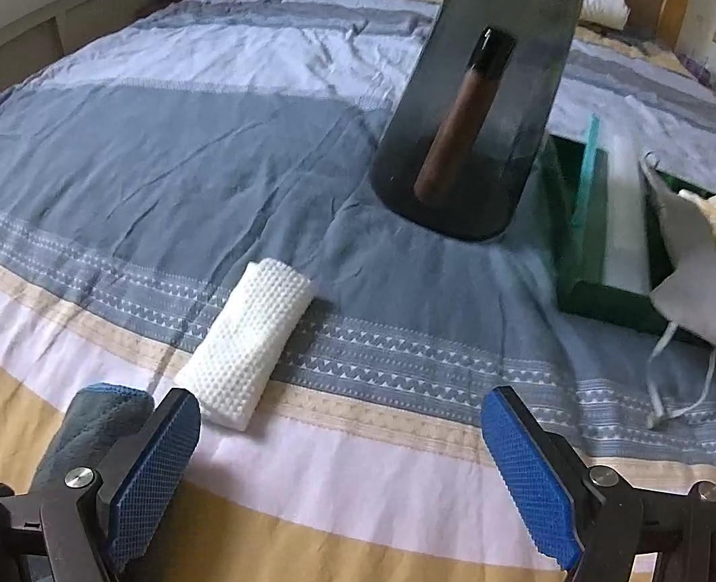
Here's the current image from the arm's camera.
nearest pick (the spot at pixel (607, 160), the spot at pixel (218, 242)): The spot at pixel (218, 242)
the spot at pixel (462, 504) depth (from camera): 19 cm
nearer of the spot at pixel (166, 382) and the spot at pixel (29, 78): The spot at pixel (166, 382)
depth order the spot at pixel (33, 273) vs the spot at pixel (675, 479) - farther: The spot at pixel (33, 273)
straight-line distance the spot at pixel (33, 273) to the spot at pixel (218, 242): 16 cm
